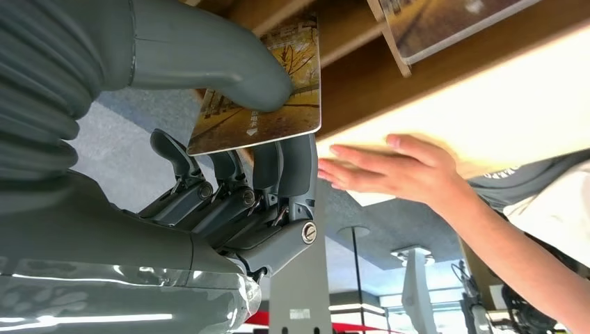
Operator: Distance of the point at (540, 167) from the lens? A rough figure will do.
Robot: about 62 cm
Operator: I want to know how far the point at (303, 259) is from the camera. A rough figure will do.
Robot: about 90 cm
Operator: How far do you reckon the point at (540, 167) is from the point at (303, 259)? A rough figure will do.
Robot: about 62 cm
